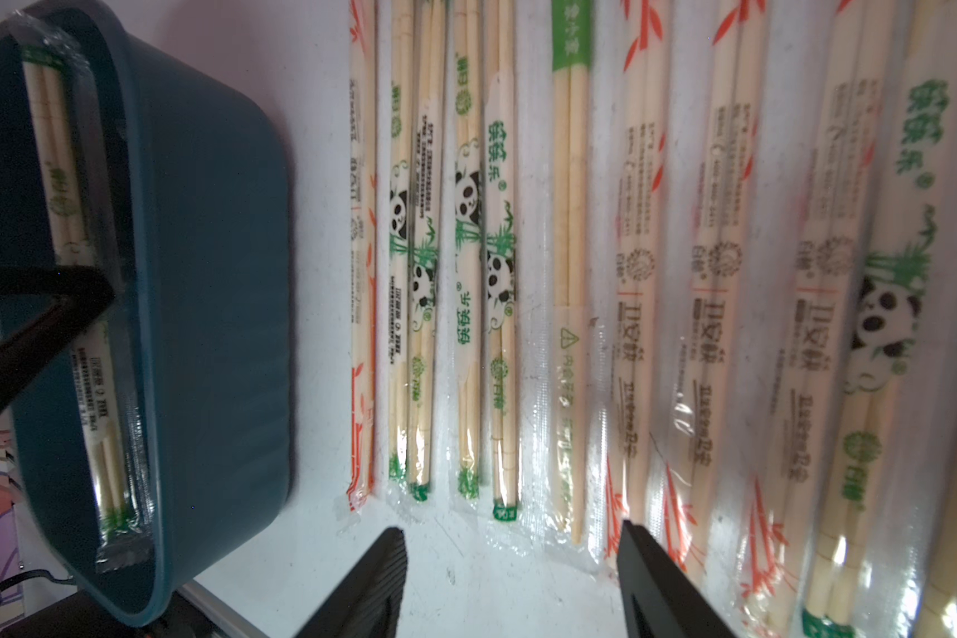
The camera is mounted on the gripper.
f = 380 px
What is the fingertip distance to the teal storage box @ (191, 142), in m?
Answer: 0.180 metres.
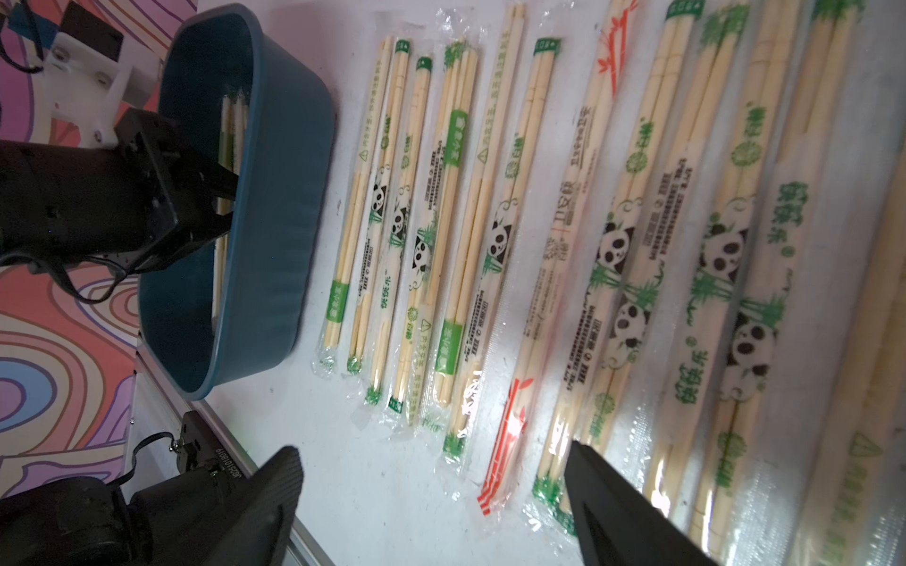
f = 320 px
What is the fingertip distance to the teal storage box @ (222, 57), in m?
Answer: 0.326 metres.
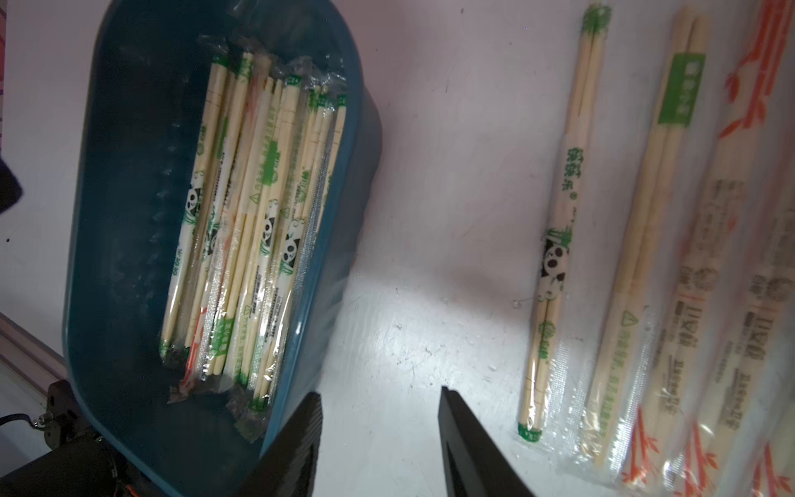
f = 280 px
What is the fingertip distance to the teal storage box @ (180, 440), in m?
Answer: 0.158 metres.
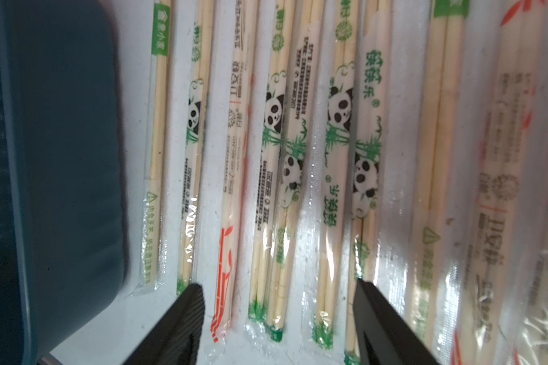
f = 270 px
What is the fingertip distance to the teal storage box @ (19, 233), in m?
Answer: 0.138 metres.
